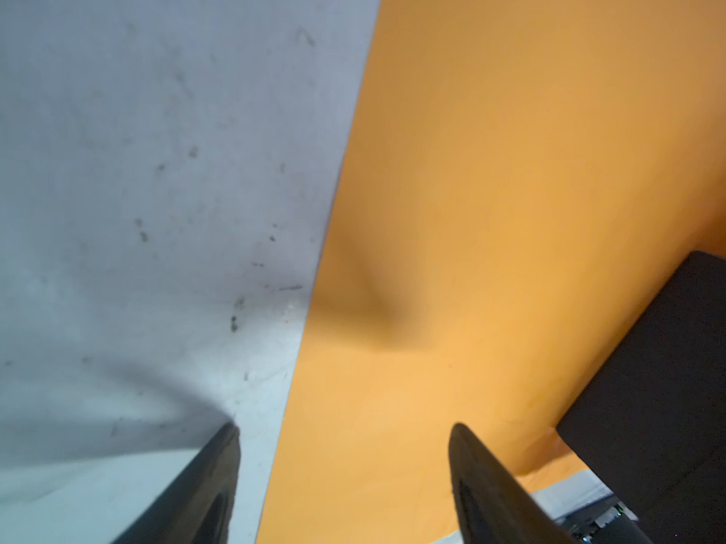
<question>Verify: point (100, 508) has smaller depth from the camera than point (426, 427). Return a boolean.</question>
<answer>true</answer>
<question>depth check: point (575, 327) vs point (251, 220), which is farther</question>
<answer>point (575, 327)</answer>
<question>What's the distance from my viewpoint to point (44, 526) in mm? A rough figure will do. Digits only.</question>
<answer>83</answer>
